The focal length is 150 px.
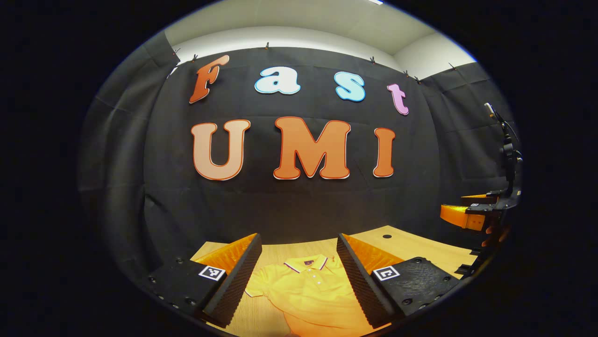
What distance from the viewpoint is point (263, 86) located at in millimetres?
695

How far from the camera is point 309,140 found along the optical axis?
0.73 m

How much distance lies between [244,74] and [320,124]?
584 millimetres

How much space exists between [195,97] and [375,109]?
3.668ft

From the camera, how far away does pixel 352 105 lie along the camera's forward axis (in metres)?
0.77

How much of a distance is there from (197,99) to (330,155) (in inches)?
33.96

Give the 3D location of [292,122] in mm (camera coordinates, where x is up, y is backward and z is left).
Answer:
(278, -718, 31)

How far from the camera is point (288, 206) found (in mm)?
728

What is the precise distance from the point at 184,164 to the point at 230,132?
326 mm

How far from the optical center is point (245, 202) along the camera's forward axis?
703 mm

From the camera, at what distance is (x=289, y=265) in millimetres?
480

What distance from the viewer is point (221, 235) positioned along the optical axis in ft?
2.21

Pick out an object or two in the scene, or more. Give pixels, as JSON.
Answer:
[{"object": "yellow short-sleeved polo shirt", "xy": [310, 292]}]

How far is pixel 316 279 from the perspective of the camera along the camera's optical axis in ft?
1.26

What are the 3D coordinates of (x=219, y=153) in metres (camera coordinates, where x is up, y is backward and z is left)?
(0.102, -0.677, 0.402)

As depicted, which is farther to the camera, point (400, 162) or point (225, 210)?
point (400, 162)

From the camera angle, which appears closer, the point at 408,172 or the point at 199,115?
the point at 199,115
